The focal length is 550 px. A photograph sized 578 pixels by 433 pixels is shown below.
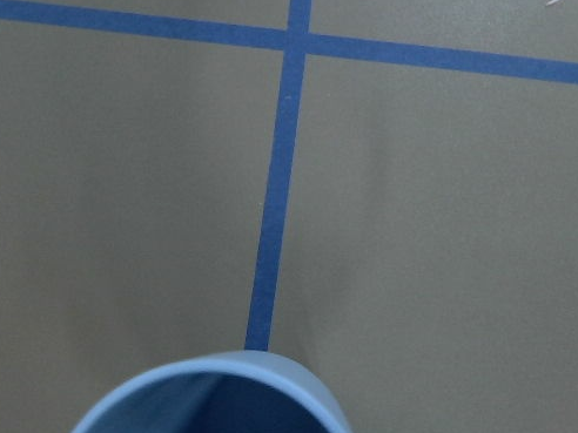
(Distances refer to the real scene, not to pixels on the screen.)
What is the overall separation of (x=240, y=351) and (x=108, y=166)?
0.326 feet

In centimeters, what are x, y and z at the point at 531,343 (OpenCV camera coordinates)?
(10.3, 5.4, 23.1)

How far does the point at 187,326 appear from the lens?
23.5cm

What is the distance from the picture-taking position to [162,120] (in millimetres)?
244

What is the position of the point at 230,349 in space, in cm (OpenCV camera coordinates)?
(-2.5, 5.6, 23.4)

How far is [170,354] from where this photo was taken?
234 mm

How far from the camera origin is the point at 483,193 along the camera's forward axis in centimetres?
23.8

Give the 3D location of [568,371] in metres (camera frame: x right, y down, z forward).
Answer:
(0.118, 0.066, 0.229)

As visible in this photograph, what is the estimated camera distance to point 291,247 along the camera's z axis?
0.237m

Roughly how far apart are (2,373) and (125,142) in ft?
0.363

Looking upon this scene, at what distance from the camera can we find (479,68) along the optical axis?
24.4 centimetres

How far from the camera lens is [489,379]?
0.230 m

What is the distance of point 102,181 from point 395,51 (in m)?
0.143

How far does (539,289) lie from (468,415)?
0.062 m

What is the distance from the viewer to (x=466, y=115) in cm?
24.2

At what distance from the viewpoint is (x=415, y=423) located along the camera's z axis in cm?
22.9

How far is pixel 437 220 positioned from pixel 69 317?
16.4cm

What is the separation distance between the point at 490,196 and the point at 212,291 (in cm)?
12.8
